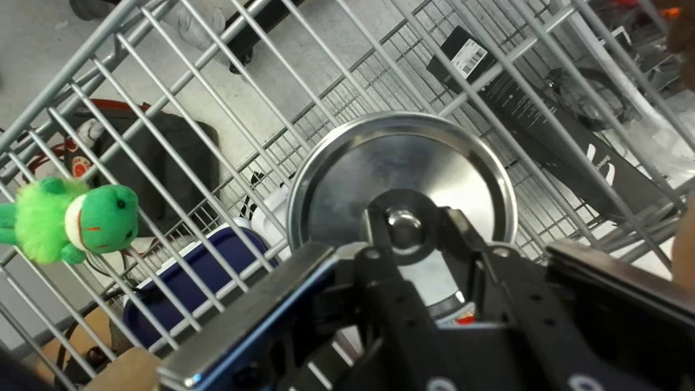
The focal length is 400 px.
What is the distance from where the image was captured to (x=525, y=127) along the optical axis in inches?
25.28

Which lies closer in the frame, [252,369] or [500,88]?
[252,369]

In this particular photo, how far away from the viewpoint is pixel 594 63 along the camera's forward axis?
659mm

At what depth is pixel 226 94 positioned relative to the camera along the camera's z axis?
0.944 m

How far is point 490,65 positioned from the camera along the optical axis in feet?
2.059

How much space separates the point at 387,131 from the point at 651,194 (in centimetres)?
62.3

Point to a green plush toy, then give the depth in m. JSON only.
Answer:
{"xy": [51, 220], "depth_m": 0.211}

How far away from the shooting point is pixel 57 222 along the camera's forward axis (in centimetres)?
21.1

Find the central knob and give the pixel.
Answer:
(406, 231)

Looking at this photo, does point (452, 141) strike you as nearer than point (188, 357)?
No

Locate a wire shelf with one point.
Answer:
(66, 74)

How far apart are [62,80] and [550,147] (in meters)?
0.652

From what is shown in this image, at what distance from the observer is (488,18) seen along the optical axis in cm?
74.0

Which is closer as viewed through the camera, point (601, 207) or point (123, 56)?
point (123, 56)

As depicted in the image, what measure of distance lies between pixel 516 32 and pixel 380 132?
67.6 cm

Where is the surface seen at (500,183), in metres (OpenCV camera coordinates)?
(0.070, -0.006, 0.182)

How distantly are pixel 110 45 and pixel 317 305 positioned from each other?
264mm

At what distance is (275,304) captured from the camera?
10.1 centimetres

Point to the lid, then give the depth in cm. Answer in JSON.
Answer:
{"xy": [401, 165], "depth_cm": 18.3}

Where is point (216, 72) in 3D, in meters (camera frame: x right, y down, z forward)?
(-0.309, -0.292, 0.939)

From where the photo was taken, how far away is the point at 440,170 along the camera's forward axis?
0.184 m
